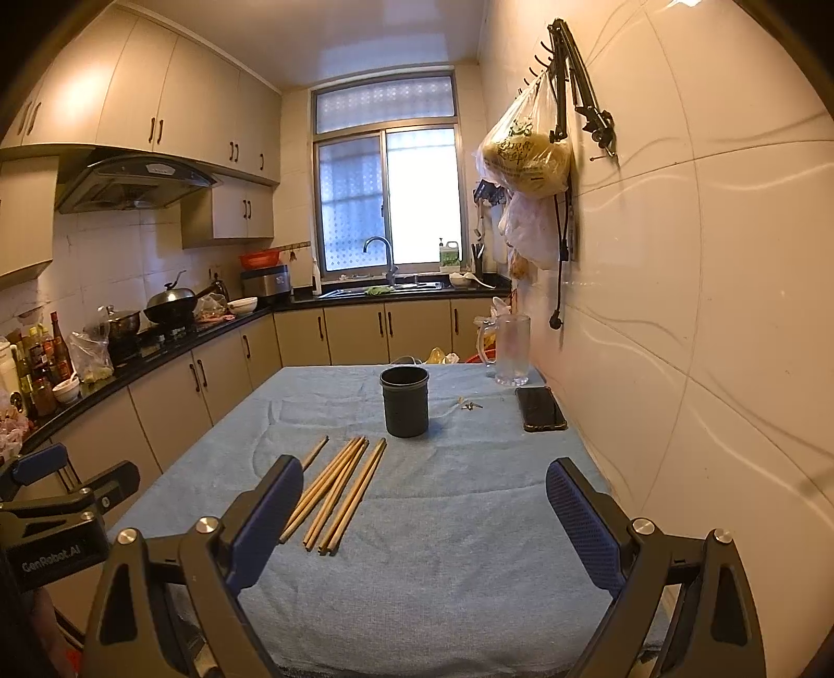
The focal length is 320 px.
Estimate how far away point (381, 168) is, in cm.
207.2
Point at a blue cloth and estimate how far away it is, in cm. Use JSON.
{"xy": [456, 573], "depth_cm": 28.1}
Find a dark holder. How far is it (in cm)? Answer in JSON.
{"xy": [395, 396], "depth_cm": 51.1}
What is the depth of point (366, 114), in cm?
195.9
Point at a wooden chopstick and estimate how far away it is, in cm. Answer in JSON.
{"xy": [348, 507], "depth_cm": 37.7}
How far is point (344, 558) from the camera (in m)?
0.302
